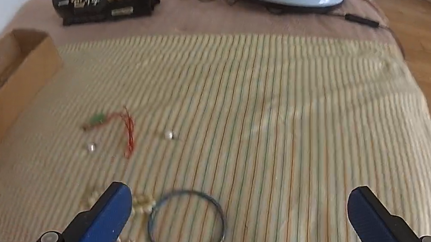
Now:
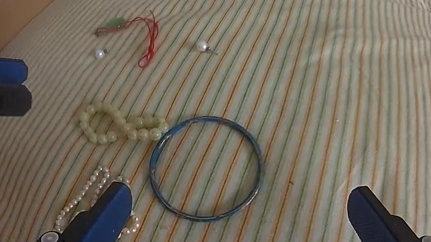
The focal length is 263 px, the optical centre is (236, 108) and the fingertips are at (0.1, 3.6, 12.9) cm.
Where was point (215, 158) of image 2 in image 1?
[191, 218]
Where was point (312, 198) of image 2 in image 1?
[262, 236]
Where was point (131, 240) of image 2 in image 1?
out of view
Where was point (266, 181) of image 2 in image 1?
[229, 229]
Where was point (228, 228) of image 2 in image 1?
out of view
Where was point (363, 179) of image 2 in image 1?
[300, 218]
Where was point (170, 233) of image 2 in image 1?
out of view
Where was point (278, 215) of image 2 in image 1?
out of view
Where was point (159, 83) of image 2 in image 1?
[143, 168]
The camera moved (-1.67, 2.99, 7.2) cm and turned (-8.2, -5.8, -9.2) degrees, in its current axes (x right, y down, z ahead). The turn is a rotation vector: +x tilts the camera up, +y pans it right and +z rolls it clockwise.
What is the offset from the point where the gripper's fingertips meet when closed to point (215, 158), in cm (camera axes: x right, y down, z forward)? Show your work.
In image 1: (191, 218)
Lens distortion: too large to triangulate
Depth by eye ~ 16.3 cm
Right of the camera = (x - centre x) * depth / focal length = (215 - 236) * 16.3 / 263 = -1.3 cm
Down from the camera = (y - centre y) * depth / focal length = (158 - 108) * 16.3 / 263 = 3.1 cm
From the fingertips = (right, down, depth) - fingertips = (-1.3, 3.1, 16.3) - (0.1, 3.6, 12.9) = (-1.4, -0.5, 3.4) cm
Between the fingers? no
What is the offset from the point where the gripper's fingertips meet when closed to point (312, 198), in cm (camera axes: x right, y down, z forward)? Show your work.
In image 1: (262, 236)
Lens distortion: too large to triangulate
Depth by eye ~ 14.6 cm
Right of the camera ~ 4.5 cm
Down from the camera ~ 5.3 cm
From the fingertips = (right, down, depth) - fingertips = (4.5, 5.3, 14.6) - (0.1, 3.6, 12.9) = (4.4, 1.7, 1.7) cm
Between the fingers? no
